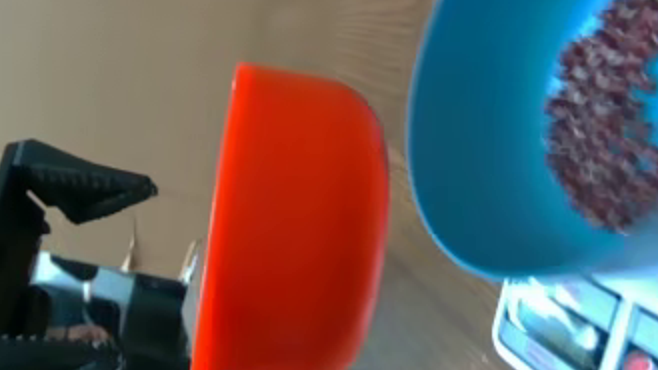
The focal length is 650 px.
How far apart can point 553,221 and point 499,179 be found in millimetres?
31

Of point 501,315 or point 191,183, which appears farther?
point 191,183

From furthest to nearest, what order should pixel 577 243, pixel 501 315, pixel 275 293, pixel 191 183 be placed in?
pixel 191 183, pixel 501 315, pixel 577 243, pixel 275 293

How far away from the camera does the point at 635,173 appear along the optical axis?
0.277 metres

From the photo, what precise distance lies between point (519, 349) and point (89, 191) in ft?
0.799

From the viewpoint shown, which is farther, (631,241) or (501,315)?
(501,315)

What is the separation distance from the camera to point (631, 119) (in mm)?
287

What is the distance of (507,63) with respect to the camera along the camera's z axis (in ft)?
1.082

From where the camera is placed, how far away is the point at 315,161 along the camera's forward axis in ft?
0.341

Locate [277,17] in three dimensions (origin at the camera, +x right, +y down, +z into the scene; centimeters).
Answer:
(-7.8, -24.3, 95.1)

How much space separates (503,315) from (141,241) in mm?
792

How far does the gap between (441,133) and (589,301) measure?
0.323 feet

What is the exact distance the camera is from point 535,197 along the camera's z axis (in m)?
0.311

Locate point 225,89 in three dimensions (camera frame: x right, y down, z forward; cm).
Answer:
(-16.7, -15.2, 102.3)

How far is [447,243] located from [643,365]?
0.091 m

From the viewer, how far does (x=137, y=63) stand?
0.956 metres

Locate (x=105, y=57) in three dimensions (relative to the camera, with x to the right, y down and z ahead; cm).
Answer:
(-33.4, -19.3, 93.3)

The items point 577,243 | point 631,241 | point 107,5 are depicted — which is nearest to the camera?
point 631,241

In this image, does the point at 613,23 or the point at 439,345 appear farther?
the point at 439,345

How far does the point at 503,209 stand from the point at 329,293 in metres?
0.216

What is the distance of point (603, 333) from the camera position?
304 mm

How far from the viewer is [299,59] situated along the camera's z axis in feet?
2.675

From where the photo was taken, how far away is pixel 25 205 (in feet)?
1.141
